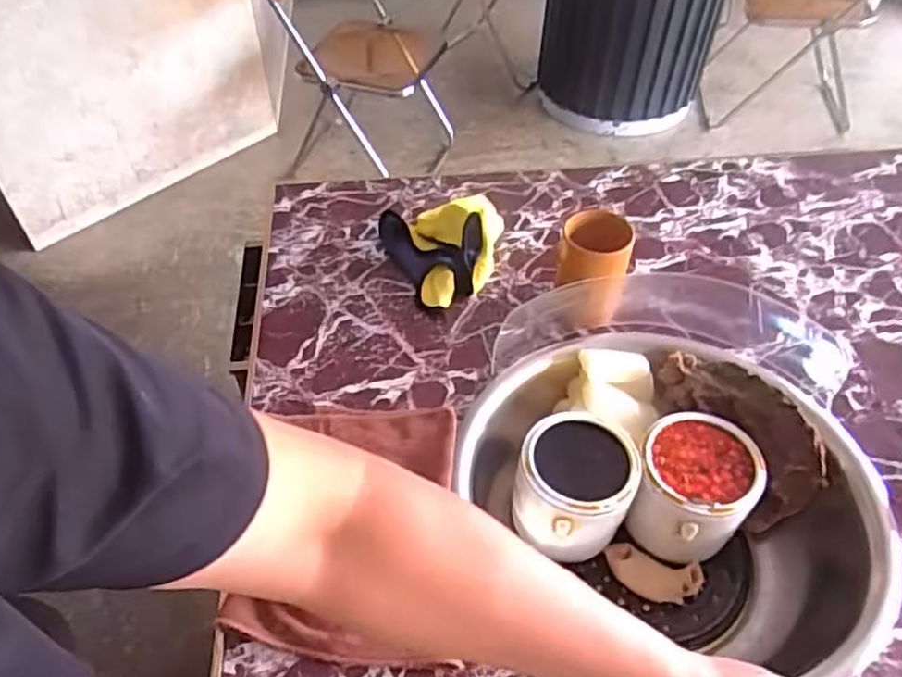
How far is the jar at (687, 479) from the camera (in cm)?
77.3
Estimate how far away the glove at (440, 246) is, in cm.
94.6
